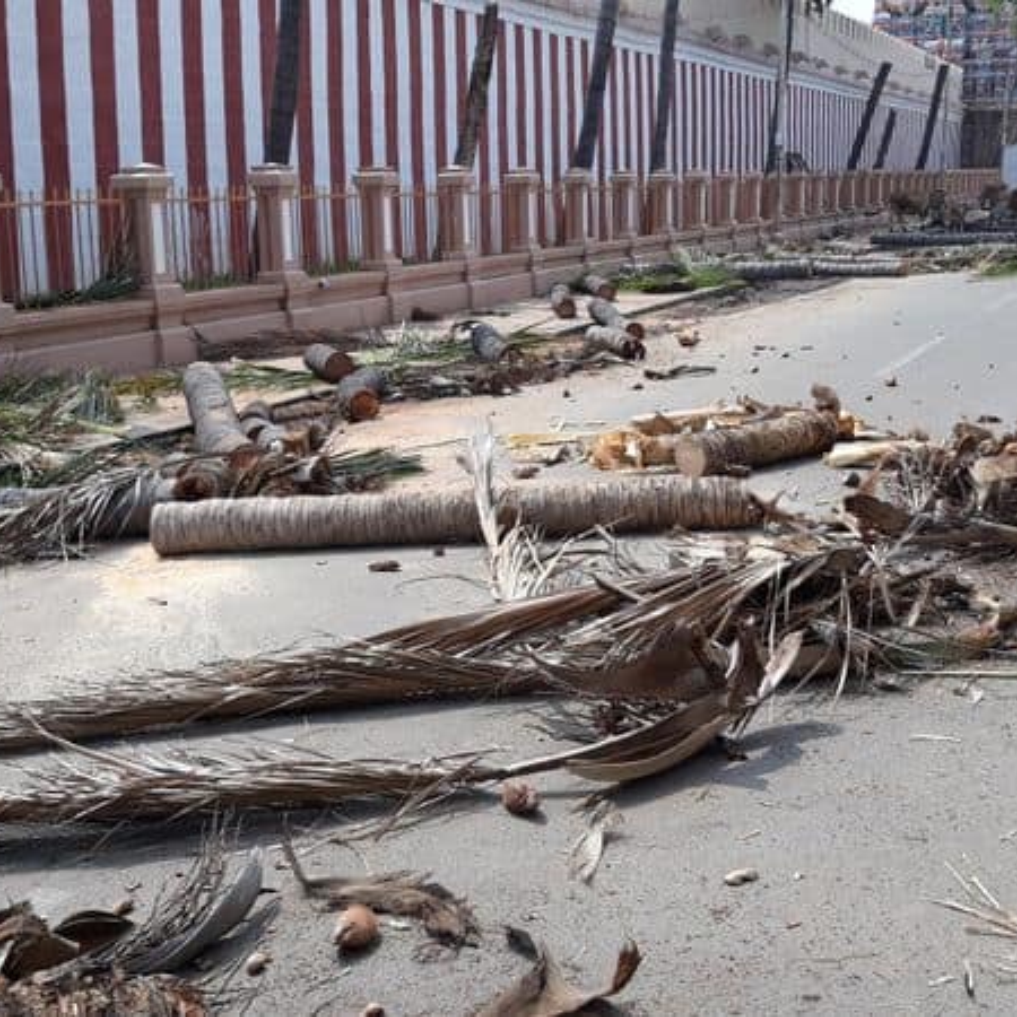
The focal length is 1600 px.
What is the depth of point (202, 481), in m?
8.555
